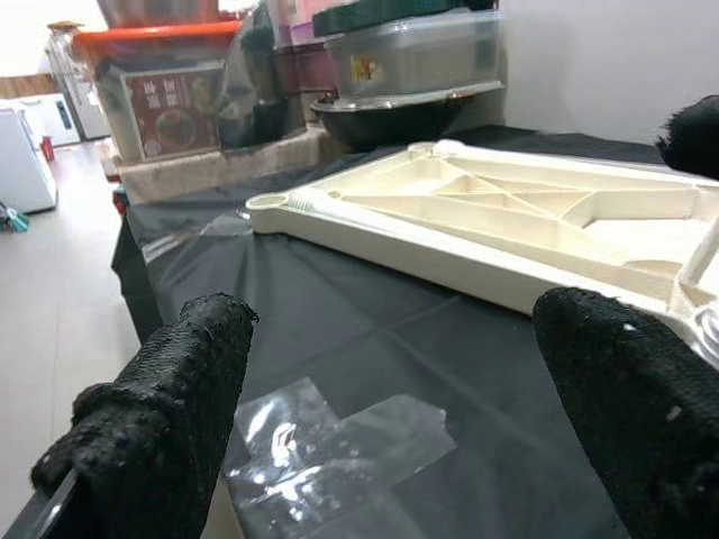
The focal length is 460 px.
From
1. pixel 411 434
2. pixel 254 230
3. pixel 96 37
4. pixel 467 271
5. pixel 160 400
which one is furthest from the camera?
pixel 96 37

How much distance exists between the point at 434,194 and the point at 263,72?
29.40 inches

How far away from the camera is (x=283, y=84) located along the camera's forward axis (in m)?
1.129

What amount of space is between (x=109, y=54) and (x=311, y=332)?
88.2 centimetres

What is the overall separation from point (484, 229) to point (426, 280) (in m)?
0.100

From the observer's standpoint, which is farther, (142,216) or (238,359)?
(142,216)

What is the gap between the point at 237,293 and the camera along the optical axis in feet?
1.409

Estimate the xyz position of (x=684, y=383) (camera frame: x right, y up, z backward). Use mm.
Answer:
(45, -15, -64)

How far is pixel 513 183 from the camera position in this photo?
548 millimetres

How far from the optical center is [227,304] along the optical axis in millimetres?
91

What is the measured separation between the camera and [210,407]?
0.074 metres

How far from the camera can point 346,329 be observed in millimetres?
354

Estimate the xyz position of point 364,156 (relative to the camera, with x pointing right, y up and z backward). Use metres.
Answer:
(0.000, 0.212, -0.829)

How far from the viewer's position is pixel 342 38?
937mm

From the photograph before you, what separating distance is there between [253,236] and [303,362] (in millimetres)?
272

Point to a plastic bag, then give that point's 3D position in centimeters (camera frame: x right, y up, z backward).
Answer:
[336,450], at (-1.5, -9.7, -25.0)

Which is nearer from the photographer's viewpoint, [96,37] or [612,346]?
[612,346]

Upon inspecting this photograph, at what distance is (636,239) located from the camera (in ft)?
1.410
